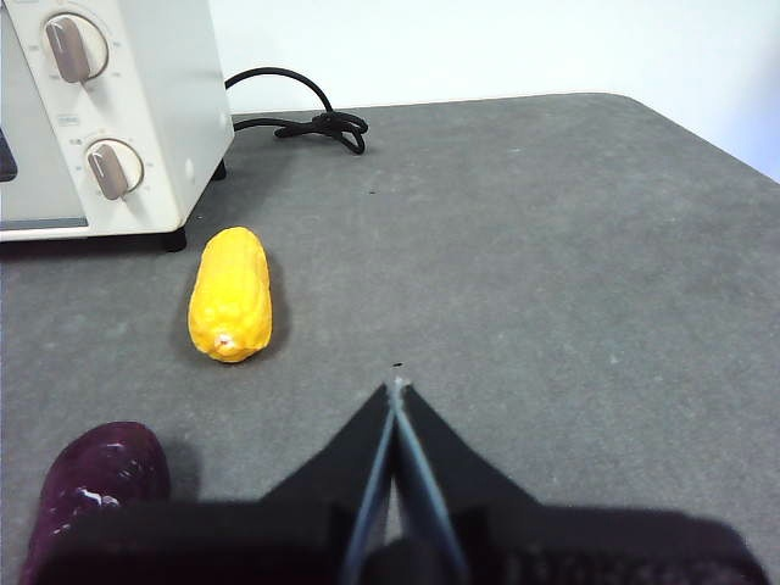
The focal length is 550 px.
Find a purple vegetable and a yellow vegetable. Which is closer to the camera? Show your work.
Purple vegetable: pixel (115, 466), depth ≈ 21.0 cm
Yellow vegetable: pixel (228, 319), depth ≈ 29.7 cm
Compare the depths: 21.0 < 29.7
Closer to the camera: purple vegetable
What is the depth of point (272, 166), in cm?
58.0
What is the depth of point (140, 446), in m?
0.223
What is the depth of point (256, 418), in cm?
28.2
